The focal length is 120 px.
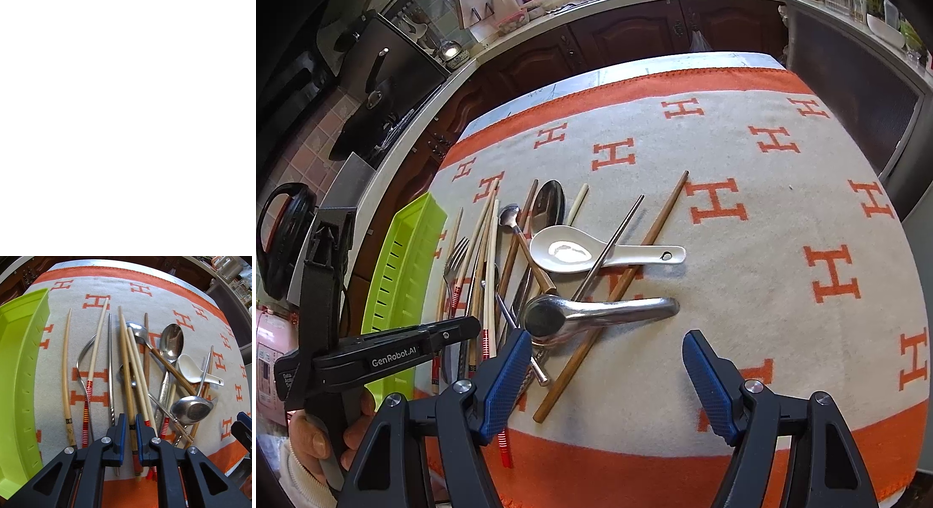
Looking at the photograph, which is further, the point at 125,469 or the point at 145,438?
the point at 125,469

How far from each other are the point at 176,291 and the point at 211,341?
17.4 centimetres

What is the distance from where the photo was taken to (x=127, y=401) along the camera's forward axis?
0.133 metres

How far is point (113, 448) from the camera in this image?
0.242 ft

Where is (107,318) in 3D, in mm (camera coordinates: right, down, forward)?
(-28, -98, 165)

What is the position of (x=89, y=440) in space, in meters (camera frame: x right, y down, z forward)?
(-0.042, 0.066, 0.120)

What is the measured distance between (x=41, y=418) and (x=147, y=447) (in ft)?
0.408

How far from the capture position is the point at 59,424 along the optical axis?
0.117m

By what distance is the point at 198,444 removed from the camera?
5.85 inches

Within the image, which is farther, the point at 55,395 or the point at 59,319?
the point at 59,319

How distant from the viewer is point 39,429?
0.109 m

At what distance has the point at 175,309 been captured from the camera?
0.212 metres

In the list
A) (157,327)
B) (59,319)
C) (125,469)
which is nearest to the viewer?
(125,469)

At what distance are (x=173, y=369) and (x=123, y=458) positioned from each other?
0.132 meters

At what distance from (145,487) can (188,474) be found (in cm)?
11.5

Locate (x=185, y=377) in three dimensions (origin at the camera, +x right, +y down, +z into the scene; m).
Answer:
(0.081, -0.006, 0.148)

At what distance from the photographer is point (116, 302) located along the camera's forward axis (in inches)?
6.98

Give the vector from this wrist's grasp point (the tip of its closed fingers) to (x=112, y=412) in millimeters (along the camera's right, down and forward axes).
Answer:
(-18, -6, 4)

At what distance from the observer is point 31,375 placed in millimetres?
111

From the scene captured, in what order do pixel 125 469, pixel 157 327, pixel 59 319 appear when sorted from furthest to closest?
pixel 157 327
pixel 59 319
pixel 125 469

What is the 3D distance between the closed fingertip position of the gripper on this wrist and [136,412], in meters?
0.015

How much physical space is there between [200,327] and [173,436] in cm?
24.5

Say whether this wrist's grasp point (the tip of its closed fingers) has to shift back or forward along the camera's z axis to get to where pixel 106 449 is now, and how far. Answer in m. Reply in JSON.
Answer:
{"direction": "back", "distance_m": 0.057}

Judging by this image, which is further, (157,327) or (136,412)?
(157,327)

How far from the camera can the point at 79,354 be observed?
14.1 centimetres

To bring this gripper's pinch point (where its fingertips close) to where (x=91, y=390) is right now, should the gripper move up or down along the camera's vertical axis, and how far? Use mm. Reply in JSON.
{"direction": "up", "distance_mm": 31}

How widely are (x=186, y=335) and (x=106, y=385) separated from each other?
177 millimetres
